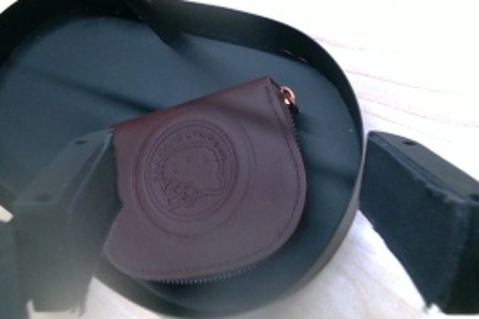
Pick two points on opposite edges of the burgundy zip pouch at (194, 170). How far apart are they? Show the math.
Physical size ≈ 8.2 cm
Opposite edges: (175, 109), (228, 274)
Apparent size = √((228 - 175)² + (274 - 109)²) = 173 px
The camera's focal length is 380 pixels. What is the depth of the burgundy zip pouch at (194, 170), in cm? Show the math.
Distance = focal length × physical size / apparent size = 380 × 8.2 / 173 = 18.0 cm
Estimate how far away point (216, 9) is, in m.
0.209
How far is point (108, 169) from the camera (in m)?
0.097
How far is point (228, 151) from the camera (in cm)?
17.2
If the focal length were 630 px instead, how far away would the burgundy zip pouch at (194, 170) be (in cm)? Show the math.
Distance = focal length × physical size / apparent size = 630 × 8.2 / 173 = 29.9 cm
